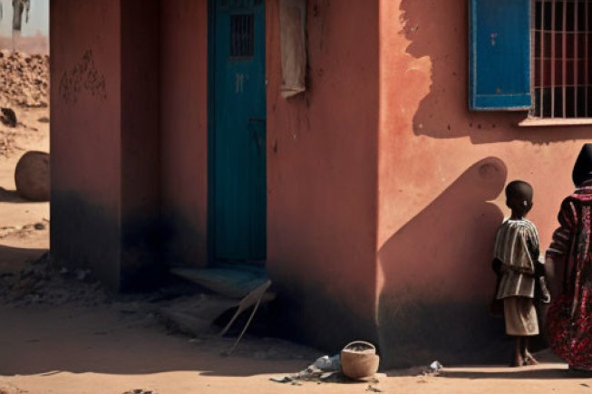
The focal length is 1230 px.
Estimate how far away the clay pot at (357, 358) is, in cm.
715.2
